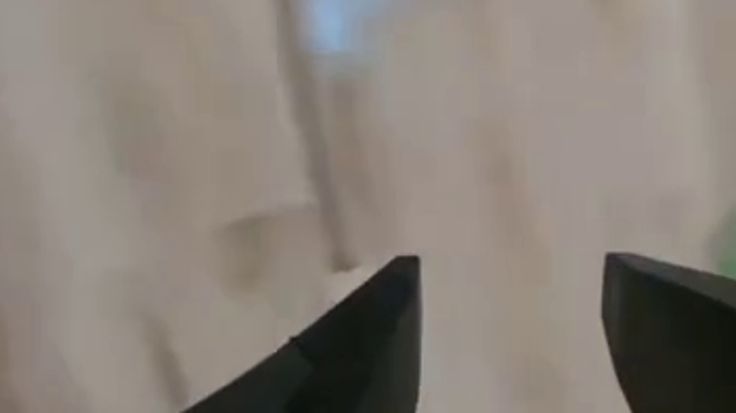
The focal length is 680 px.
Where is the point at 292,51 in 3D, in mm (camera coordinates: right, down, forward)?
(-28, -60, 263)

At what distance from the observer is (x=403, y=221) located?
0.28 metres

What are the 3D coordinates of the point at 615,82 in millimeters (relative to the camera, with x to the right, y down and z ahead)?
(109, -54, 284)

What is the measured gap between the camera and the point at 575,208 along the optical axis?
0.951 ft

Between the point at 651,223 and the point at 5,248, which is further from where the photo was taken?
the point at 651,223

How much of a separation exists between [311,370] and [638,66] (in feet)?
0.85

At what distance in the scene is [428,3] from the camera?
26.7cm

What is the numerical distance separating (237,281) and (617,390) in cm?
17.7

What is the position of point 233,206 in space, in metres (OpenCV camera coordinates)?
(-0.050, 0.000, 0.269)

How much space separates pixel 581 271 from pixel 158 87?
0.19 m

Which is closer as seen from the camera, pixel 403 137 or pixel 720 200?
pixel 403 137

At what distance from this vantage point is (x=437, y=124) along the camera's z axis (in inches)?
10.84

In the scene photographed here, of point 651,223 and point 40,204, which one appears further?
point 651,223

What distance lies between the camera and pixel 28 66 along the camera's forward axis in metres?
0.25

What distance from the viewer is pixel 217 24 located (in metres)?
0.26

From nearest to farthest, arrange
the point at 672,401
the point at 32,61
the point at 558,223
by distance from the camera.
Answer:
the point at 672,401 < the point at 32,61 < the point at 558,223

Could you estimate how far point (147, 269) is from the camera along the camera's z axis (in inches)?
10.52

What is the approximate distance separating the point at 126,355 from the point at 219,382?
0.117 feet

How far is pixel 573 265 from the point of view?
294 millimetres

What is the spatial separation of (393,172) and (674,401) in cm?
20.4

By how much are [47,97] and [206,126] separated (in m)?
0.06

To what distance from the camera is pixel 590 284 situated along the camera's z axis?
297 mm

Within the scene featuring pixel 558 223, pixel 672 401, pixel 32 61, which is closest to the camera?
pixel 672 401
